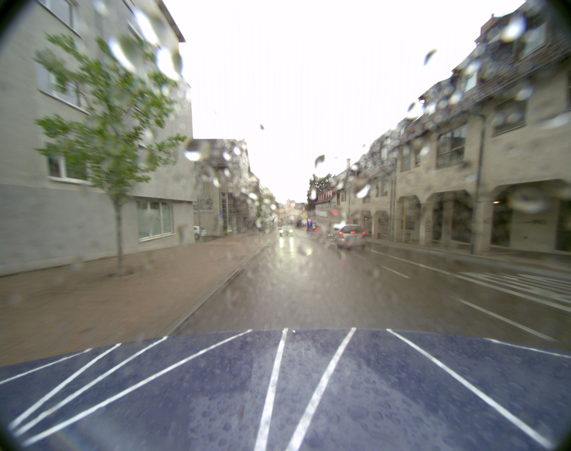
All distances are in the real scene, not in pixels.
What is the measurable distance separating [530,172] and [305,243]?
12.7 metres

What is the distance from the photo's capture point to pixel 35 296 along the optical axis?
442cm

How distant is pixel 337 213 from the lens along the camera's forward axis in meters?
33.3

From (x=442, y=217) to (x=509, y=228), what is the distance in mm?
4589

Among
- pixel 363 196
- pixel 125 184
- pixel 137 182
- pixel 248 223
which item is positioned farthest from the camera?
pixel 248 223

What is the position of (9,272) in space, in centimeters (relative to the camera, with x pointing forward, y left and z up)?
(551, 760, -123)

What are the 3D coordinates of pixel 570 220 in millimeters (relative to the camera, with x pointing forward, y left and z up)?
(8430, -11953, 291)

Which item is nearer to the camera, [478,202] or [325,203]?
[478,202]

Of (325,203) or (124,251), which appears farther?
(325,203)

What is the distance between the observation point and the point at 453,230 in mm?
14212

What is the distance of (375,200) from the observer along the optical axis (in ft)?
64.5

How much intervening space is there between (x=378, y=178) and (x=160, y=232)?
17.9 metres

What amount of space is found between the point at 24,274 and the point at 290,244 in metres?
13.9

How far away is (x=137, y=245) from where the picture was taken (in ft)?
33.7

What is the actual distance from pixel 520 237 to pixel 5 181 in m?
20.2

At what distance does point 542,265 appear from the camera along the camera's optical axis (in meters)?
7.55

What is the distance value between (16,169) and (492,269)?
16227 millimetres

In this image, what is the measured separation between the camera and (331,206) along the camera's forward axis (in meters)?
37.3

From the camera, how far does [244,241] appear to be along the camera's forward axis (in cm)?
2042

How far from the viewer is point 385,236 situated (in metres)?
23.8

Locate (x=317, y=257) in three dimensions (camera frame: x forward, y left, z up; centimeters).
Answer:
(1009, -158, -149)

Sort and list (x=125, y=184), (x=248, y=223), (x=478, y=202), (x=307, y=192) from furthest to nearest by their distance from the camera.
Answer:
(x=307, y=192)
(x=248, y=223)
(x=478, y=202)
(x=125, y=184)

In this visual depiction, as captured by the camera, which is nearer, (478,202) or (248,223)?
(478,202)
